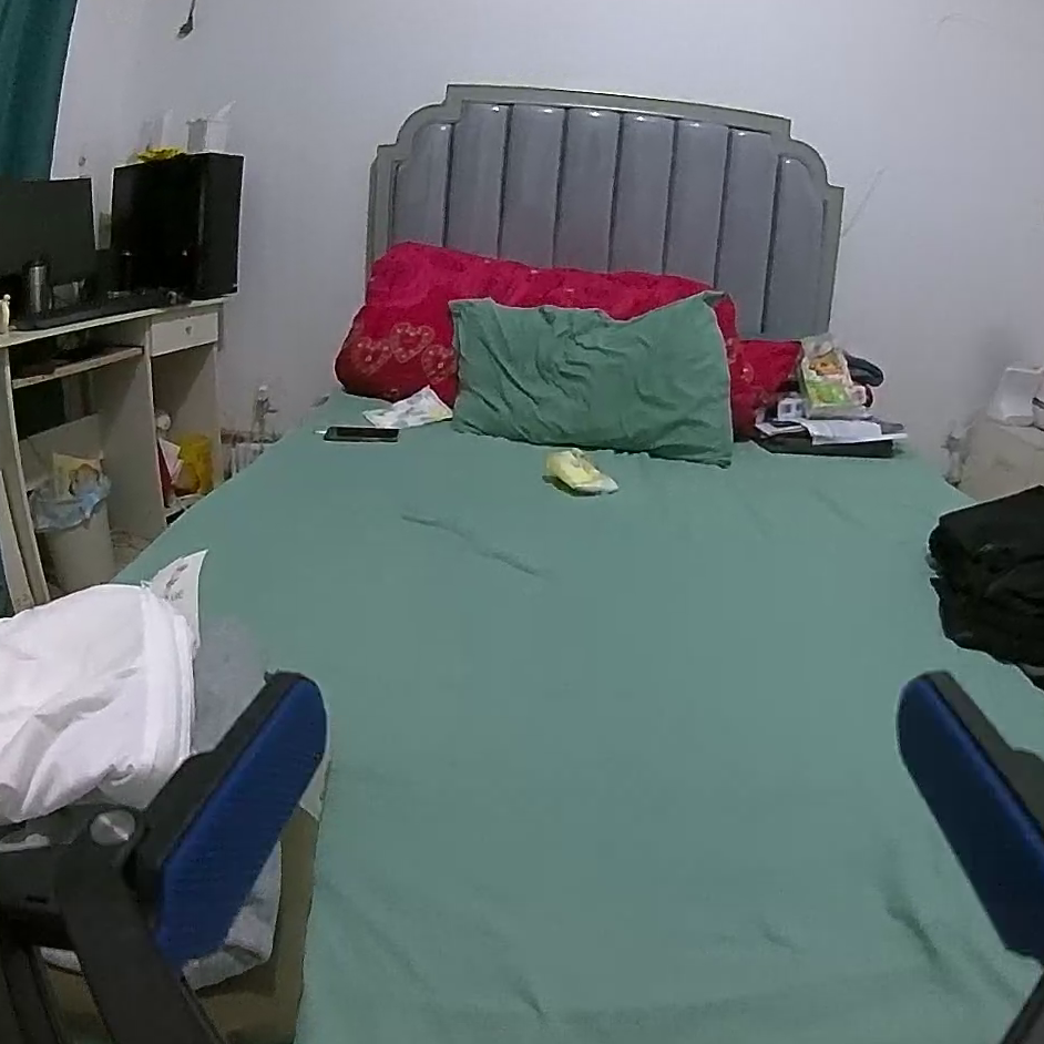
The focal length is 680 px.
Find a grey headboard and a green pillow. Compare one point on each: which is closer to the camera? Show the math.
Grey headboard: at (538, 176), depth ≈ 196.2 cm
Green pillow: at (544, 377), depth ≈ 151.8 cm
Comparison: 151.8 < 196.2
Closer: green pillow
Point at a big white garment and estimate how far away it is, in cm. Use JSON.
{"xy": [70, 696], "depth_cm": 27.2}
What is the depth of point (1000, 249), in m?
2.228
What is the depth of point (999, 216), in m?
2.182
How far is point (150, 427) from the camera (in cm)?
159.7
